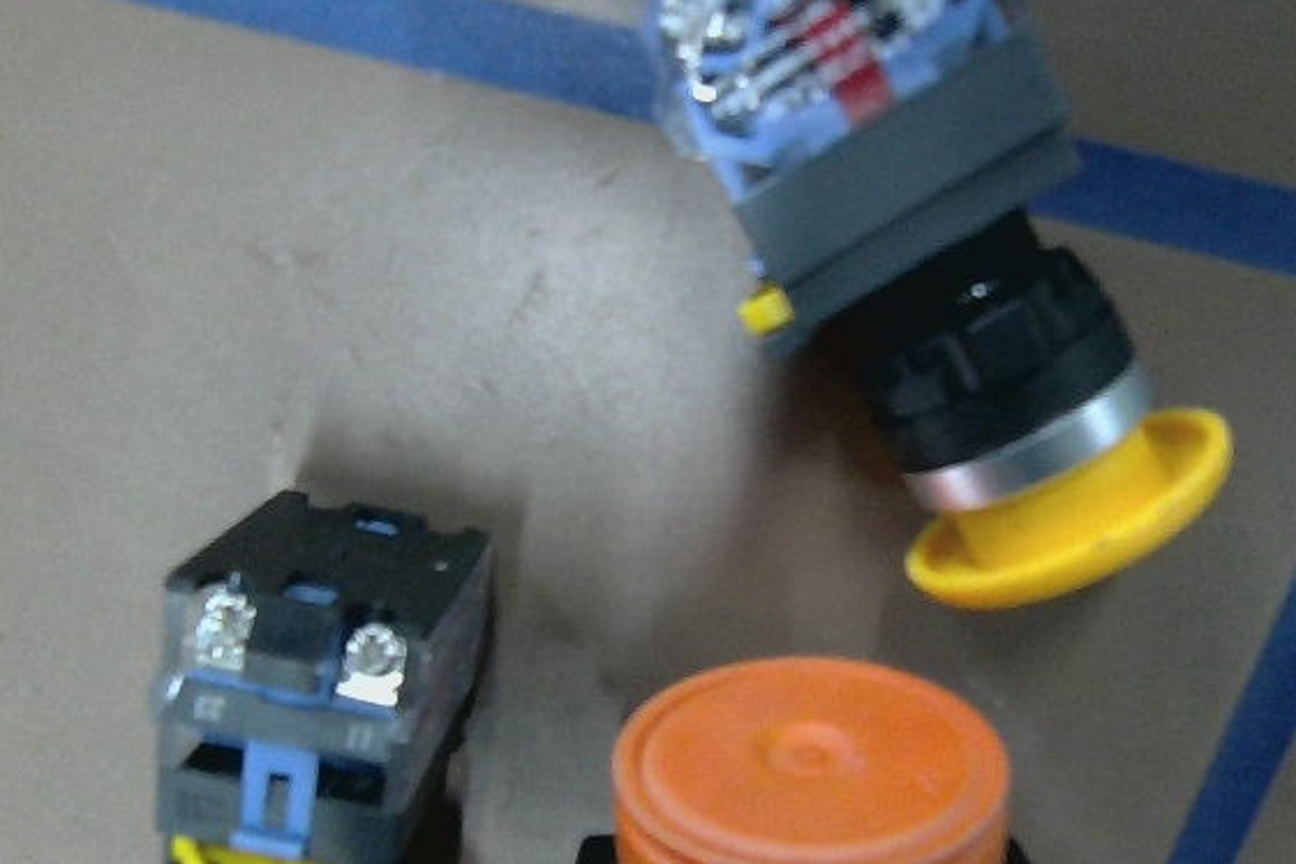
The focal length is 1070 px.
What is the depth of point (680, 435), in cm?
14.5
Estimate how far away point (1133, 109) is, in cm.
13.0
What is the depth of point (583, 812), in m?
0.165
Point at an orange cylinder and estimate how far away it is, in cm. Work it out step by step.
Position in the image: (816, 802)
Opposite edges: (620, 854), (1003, 854)
Apparent size = 1003 - 620 = 383 px
Real size ~ 4.3 cm
Depth = focal length * real size / apparent size = 1070 * 4.3 / 383 = 12.0 cm
